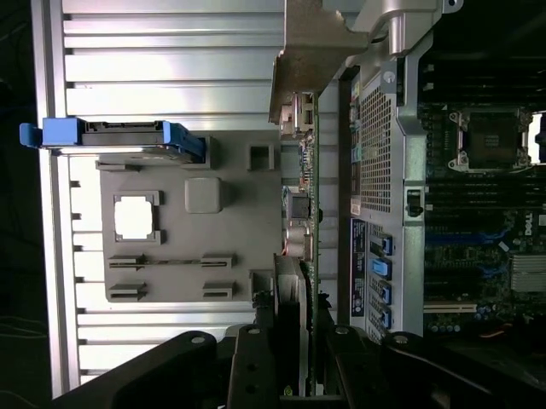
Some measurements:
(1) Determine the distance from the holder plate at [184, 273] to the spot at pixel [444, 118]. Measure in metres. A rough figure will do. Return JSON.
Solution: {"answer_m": 0.36}
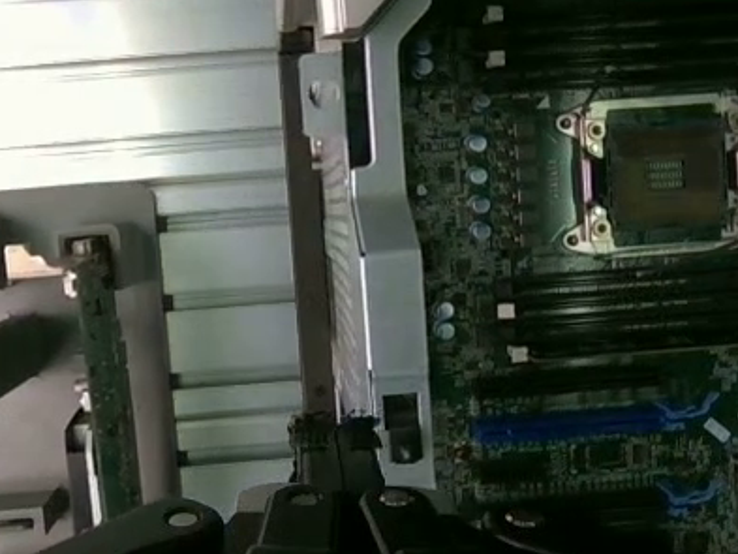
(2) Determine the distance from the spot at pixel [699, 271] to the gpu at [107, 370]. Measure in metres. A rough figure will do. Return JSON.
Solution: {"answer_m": 0.28}
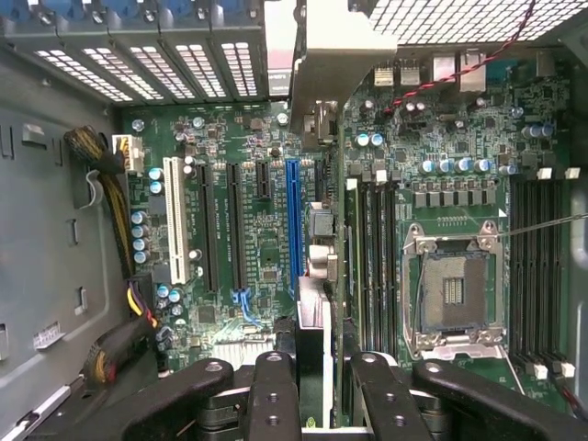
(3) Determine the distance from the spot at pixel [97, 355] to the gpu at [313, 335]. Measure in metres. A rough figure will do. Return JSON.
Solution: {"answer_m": 0.14}
